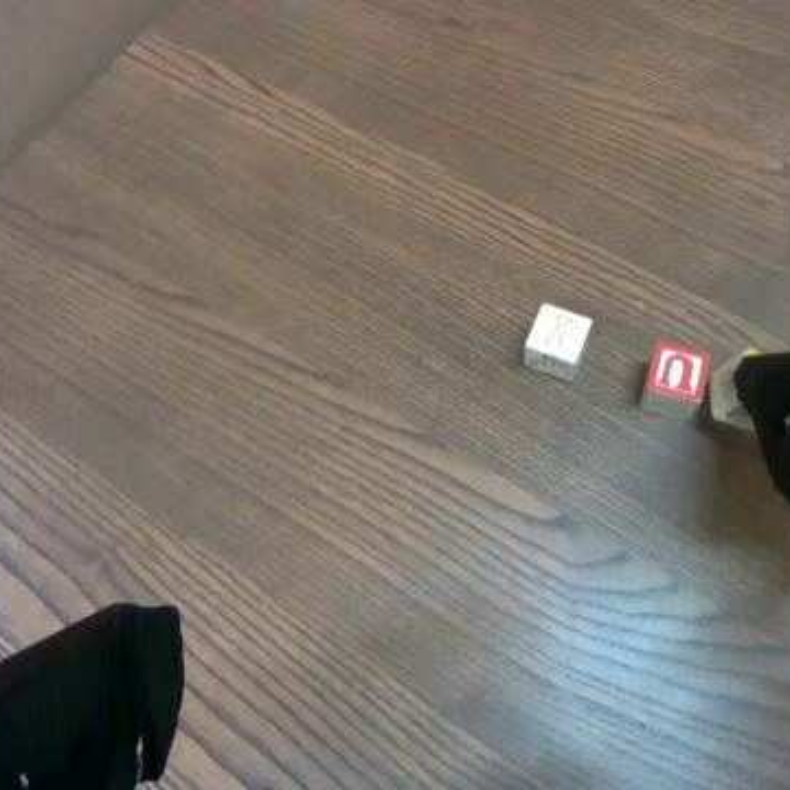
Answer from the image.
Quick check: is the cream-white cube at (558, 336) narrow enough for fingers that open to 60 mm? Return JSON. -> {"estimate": true}
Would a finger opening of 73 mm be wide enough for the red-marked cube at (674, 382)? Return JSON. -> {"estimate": true}
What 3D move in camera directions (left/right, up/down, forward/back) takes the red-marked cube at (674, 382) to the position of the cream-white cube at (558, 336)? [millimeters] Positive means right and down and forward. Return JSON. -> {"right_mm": -62, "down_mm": -26, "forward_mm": 14}
